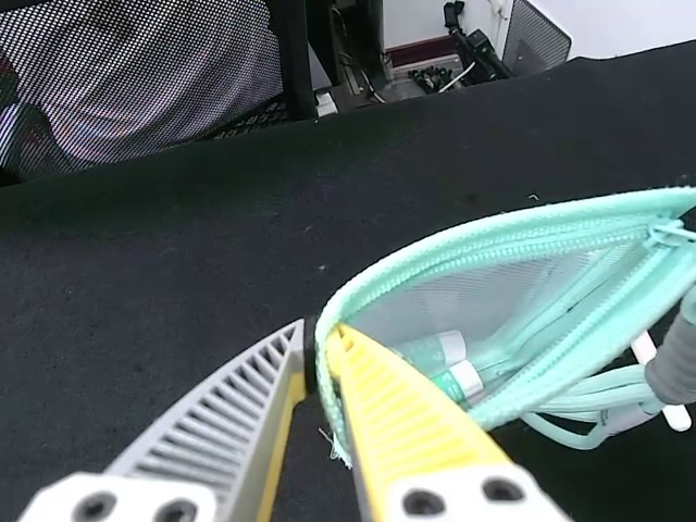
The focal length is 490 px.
Input: the camera and the spot at (201, 273) more than 300 millimeters apart?
Output: Yes.
Input: Please report the distance between the lens and the spot at (336, 465). In mm, please. A rough figure will do.
Output: Looks like 301 millimeters.
Input: Which of the spot at (152, 183) or the spot at (343, 273) is the shorter distance from the camera?
Output: The spot at (343, 273) sits closer.
Input: What's the range from the camera to the spot at (141, 464) in mm? A rough figure will do.
Output: About 89 millimeters.
Input: Could you estimate how far the spot at (413, 233) is from the camera in mm? A rough figure will do.
Output: The depth is 375 millimeters.
Input: the depth at the spot at (333, 284) in mm? A rough figure will do.
Output: Around 368 millimeters.
Input: For the log: distance between the spot at (201, 273) and the spot at (141, 464) in mm? A rough figure will do.
Output: Looks like 333 millimeters.
